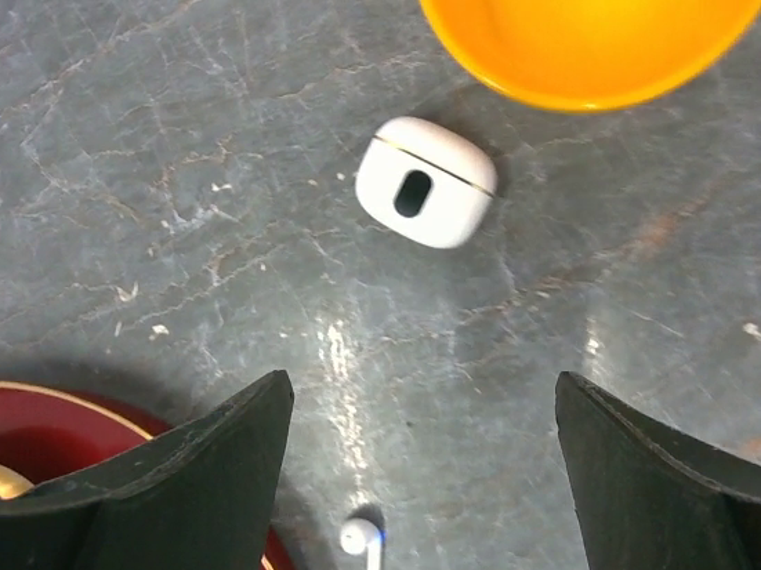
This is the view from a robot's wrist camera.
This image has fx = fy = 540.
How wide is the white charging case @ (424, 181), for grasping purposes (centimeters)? About 5.2 cm
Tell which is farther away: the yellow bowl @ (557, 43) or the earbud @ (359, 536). The earbud
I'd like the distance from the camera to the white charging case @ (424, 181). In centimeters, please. About 20.9 cm
